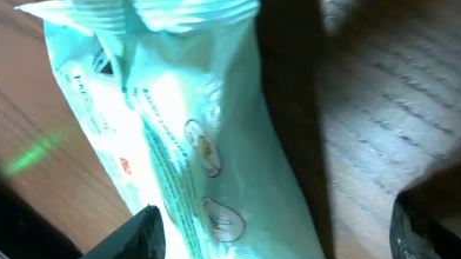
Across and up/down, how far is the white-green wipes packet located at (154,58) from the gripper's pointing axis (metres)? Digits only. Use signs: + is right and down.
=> [-0.026, -0.044]
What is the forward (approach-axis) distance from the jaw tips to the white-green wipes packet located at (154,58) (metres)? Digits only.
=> 0.008
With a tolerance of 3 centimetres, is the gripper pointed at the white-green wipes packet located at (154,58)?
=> no
